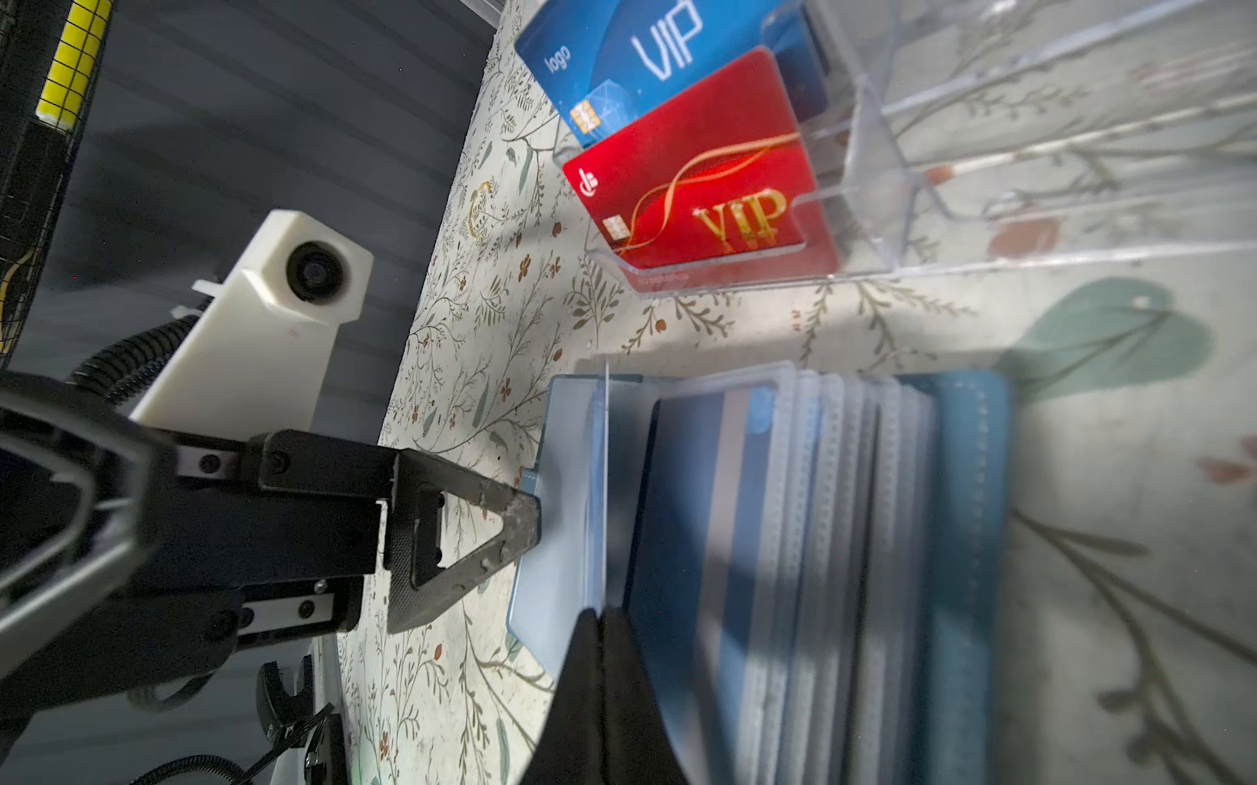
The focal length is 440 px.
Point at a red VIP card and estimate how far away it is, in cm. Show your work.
Location: (687, 189)
Edge pixels: (662, 105), (768, 279)
Size in pixels = sqrt((768 - 662)^2 + (279 - 105)^2) = 204 px
Real size ≈ 5.4 cm
Depth = focal length * real size / size in pixels = 440 * 5.4 / 204 = 11.6 cm
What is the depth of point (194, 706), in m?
0.51
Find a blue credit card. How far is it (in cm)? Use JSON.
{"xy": [613, 55], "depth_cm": 12.5}
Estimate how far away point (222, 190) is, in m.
0.46
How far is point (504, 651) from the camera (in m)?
0.21
